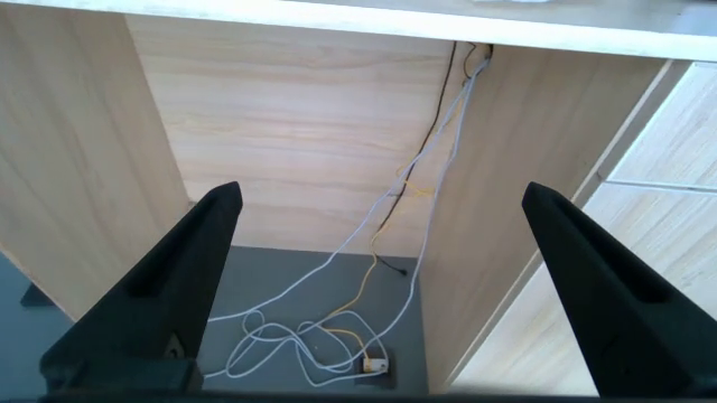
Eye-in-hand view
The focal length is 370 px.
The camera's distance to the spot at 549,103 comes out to 0.524 m.
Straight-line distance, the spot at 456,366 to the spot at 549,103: 0.567 m.
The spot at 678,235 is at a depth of 0.441 m.
